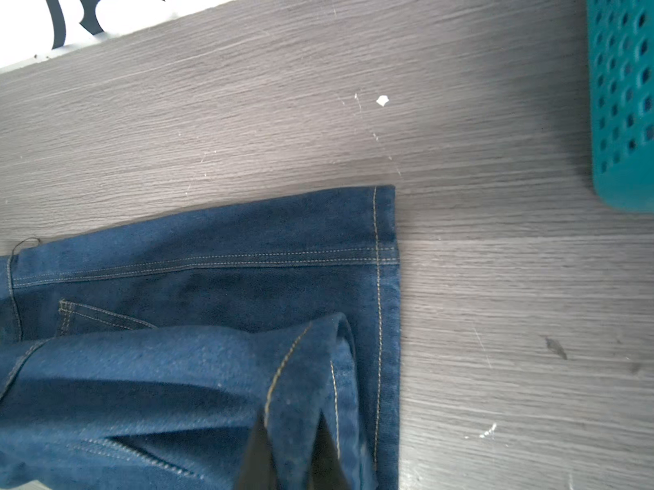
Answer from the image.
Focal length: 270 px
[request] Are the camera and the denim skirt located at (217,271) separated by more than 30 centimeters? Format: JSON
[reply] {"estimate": false}
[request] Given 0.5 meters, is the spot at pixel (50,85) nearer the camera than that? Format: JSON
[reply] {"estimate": true}
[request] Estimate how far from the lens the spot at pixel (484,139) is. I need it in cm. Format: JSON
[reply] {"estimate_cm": 19.0}
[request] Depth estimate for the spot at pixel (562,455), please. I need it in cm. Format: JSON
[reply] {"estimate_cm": 16.7}
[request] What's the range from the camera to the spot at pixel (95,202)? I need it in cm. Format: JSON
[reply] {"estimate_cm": 26.9}
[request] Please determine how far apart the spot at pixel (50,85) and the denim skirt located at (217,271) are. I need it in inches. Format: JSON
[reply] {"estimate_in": 13.4}
